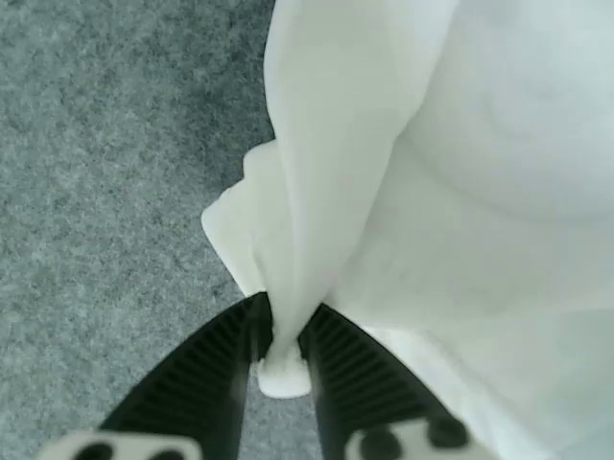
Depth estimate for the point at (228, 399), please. 0.09 m.
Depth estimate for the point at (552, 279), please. 0.14 m.
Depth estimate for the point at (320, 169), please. 0.13 m.
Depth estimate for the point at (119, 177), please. 0.16 m.
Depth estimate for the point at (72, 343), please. 0.18 m.
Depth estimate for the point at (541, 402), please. 0.15 m.
